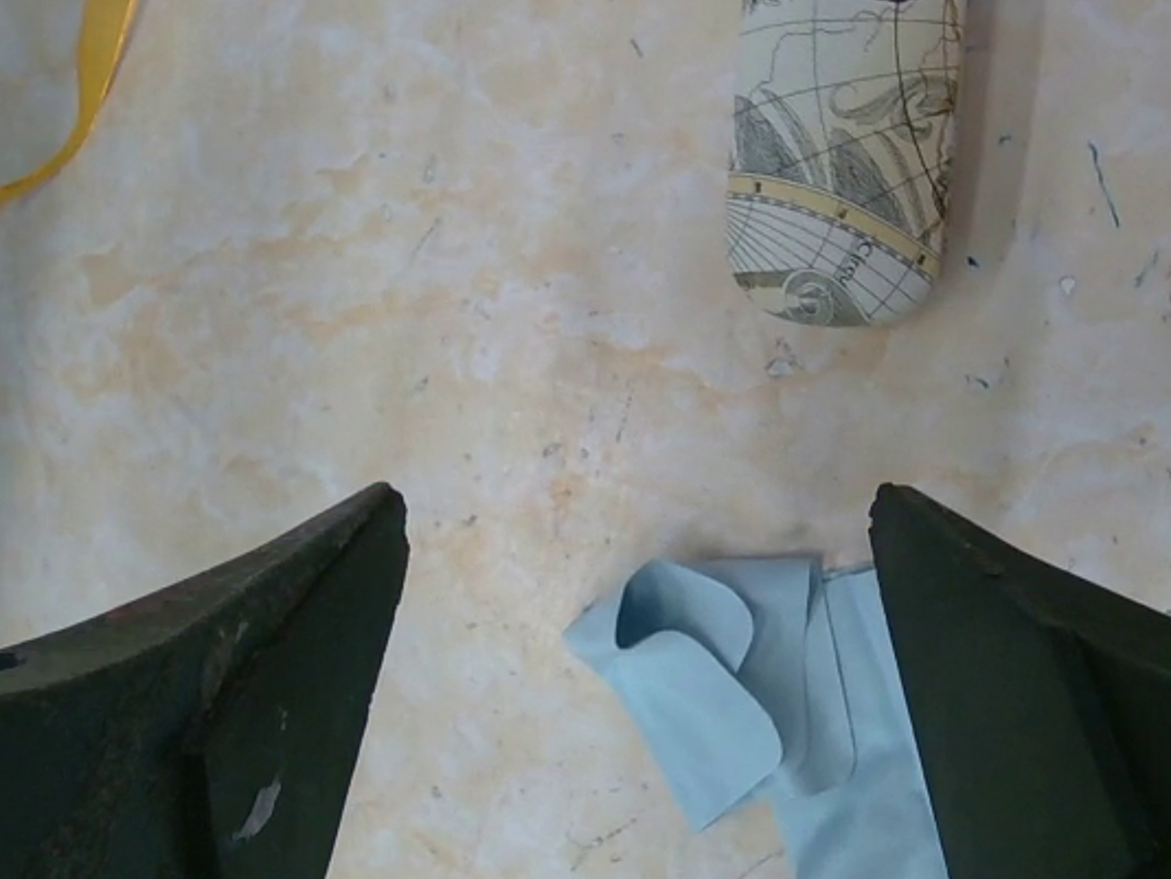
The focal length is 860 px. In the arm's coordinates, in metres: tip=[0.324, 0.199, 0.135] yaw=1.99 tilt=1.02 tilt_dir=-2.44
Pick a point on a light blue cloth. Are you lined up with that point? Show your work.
Light blue cloth: pixel (751, 667)
Going straight down, the gripper lands at: (813, 482)
Error right in the image ≈ -0.017 m
Error up in the image ≈ -0.055 m
Image right, in the arm's axes = (cos(yaw), sin(yaw)) = (cos(1.99), sin(1.99)) = (-0.407, 0.913)
Image up, in the arm's axes = (-sin(yaw), cos(yaw)) = (-0.913, -0.407)
Move = error right × image right + error up × image up = -0.017 × (-0.407, 0.913) + (-0.055) × (-0.913, -0.407) = (0.057, 0.007) m
Target = tip + move = (0.324, 0.199) + (0.057, 0.007) = (0.381, 0.206) m
Distance to move = √(0.057² + 0.007²) = 0.057 m
Lined up (within 0.02 m)? 0.057 ≥ 0.02, so no
